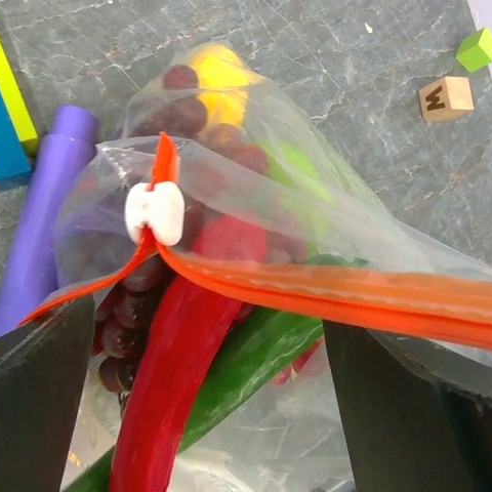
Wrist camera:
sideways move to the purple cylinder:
left: 78 millimetres
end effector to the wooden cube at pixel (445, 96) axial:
259 millimetres
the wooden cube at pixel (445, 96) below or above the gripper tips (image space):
above
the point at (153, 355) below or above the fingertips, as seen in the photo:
below
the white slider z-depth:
119 millimetres
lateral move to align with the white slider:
left: 14 millimetres
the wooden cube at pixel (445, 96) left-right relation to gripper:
right
